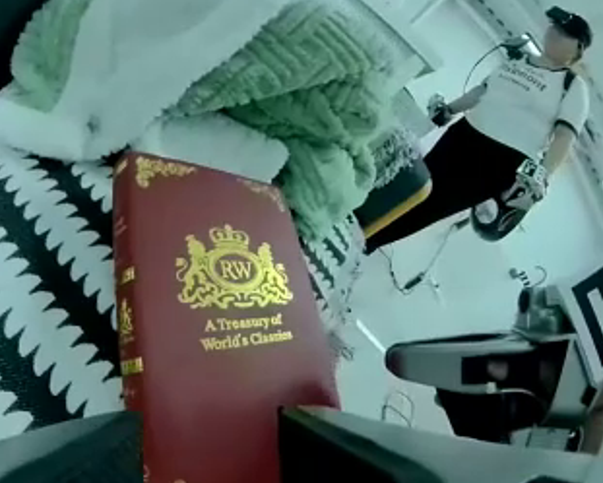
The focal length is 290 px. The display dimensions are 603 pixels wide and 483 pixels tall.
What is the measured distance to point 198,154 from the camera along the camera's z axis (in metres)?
0.293

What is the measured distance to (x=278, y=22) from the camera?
26.0 centimetres

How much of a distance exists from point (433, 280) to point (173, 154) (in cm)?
226.3

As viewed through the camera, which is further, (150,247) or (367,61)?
(367,61)

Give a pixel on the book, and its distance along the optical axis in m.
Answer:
(214, 338), 0.185 m

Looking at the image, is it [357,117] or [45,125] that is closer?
[45,125]

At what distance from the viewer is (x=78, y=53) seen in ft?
0.681

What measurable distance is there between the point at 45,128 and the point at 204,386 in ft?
0.872

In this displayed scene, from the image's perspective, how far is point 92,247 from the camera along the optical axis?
0.650ft

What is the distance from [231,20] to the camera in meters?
0.238

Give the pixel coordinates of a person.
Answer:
(514, 125)

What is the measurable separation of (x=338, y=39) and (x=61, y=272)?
0.341 meters

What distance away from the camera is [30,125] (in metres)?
0.185

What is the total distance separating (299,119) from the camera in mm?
338

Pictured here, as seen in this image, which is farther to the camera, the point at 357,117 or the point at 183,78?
the point at 357,117

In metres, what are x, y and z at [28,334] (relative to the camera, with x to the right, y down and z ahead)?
(-0.178, 0.061, 0.132)

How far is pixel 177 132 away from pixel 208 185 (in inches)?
3.33

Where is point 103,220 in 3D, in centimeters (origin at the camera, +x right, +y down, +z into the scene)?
(-17.1, -2.2, 21.8)

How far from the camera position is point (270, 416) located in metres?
0.189
